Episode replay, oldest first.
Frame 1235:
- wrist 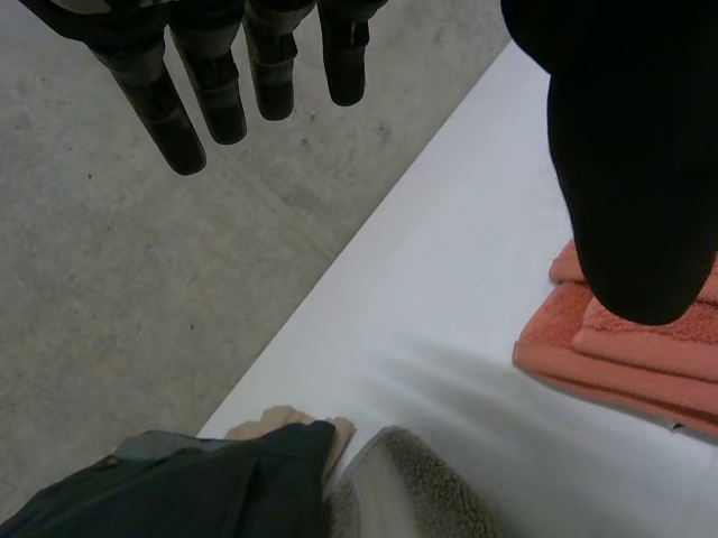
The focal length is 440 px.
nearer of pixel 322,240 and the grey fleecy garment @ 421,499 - the grey fleecy garment @ 421,499
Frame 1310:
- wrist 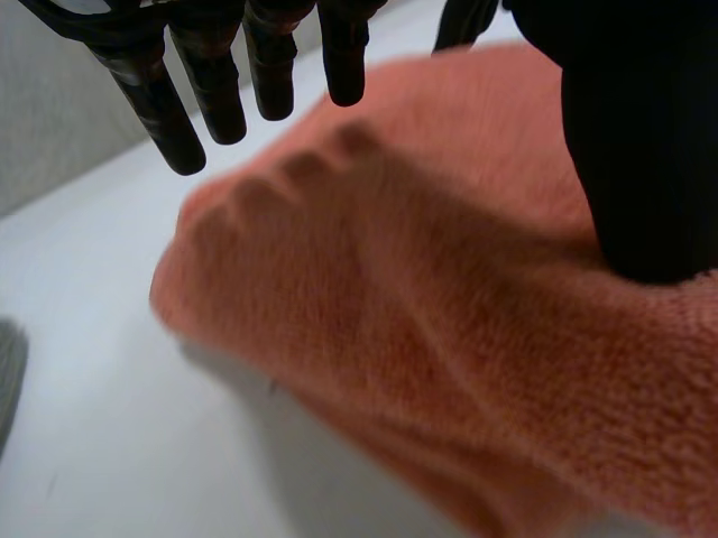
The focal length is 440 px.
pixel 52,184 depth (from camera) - 55.7 centimetres
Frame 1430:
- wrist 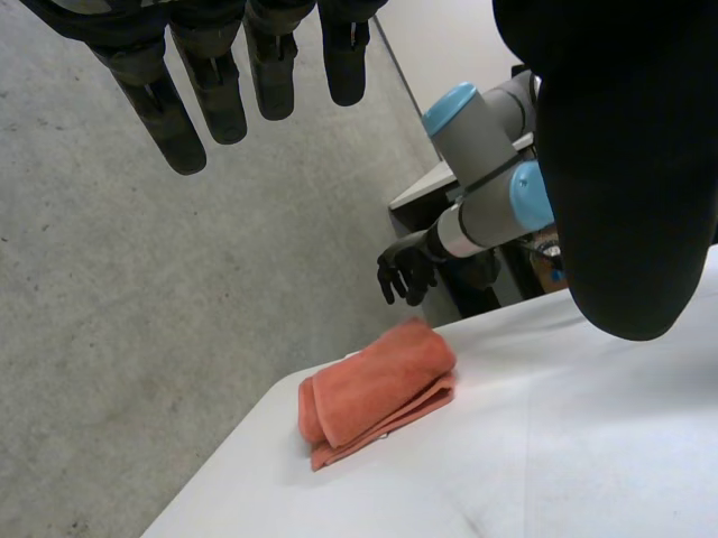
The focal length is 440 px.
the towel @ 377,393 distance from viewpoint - 57.6 centimetres
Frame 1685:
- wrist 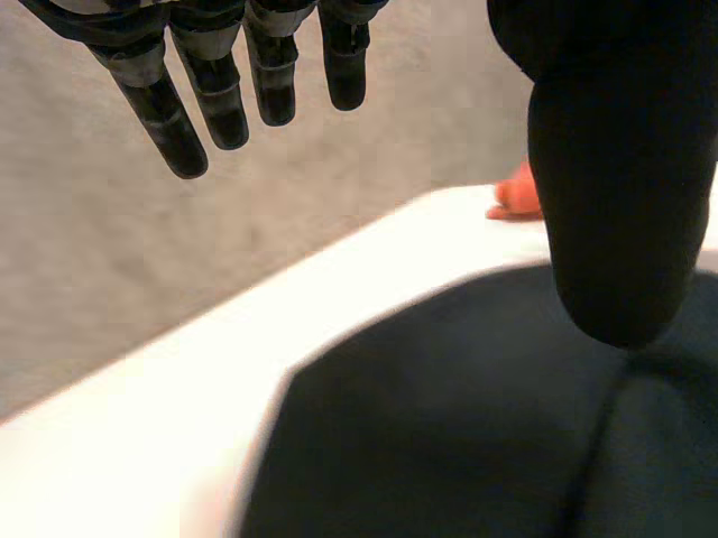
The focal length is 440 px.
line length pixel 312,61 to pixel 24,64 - 40.6 centimetres
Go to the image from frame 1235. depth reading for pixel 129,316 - 56.5 centimetres
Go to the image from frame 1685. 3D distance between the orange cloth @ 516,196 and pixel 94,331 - 57.8 centimetres
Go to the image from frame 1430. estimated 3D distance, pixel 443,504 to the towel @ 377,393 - 19.8 centimetres
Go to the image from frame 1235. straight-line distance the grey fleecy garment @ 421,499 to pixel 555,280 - 16.6 centimetres
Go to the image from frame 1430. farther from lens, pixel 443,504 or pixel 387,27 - pixel 387,27
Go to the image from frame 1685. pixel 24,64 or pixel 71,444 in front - pixel 71,444
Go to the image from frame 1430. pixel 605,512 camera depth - 31.3 centimetres
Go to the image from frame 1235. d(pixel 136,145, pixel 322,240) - 28.1 centimetres
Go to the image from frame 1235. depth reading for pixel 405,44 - 72.5 centimetres
